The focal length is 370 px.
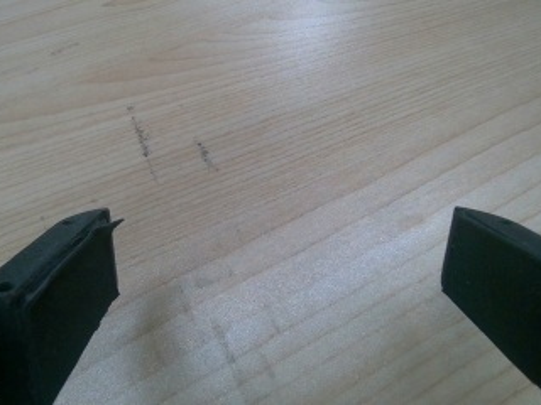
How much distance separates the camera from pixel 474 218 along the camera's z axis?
0.287ft

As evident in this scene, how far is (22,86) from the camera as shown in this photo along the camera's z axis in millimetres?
158

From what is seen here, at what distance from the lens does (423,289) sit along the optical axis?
0.392ft

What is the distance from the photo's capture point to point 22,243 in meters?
0.12

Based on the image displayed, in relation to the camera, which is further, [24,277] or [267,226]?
[267,226]

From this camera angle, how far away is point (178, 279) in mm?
117

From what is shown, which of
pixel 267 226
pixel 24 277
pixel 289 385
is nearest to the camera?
pixel 24 277

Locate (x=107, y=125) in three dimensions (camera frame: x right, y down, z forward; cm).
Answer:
(-6.8, -3.2, 14.8)

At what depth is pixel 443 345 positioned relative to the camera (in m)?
0.11

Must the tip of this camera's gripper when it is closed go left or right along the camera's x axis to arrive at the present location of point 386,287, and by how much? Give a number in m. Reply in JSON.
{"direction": "right", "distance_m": 0.037}

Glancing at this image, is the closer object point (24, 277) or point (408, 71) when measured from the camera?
point (24, 277)

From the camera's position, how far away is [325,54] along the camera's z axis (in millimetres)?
173

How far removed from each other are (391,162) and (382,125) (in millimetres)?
18

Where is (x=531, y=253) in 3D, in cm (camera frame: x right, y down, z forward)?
(4.9, 1.0, 7.3)

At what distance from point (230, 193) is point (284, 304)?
0.04 m

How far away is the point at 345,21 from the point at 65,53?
139mm

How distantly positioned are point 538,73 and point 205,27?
0.500 feet

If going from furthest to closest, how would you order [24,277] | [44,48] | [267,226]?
[44,48], [267,226], [24,277]

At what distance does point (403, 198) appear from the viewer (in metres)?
0.14

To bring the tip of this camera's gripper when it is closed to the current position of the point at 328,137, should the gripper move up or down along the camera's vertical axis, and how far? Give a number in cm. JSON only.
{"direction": "up", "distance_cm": 3.3}

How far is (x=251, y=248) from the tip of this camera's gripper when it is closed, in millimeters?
14

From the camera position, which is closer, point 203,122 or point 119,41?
point 203,122

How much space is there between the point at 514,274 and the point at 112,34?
0.623 feet

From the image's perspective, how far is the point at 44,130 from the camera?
14.6 cm

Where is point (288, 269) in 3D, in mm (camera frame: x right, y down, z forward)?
(5, 22, 121)

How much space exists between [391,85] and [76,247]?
144 millimetres

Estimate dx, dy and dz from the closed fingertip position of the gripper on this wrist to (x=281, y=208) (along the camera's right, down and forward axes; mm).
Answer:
(4, -5, 18)
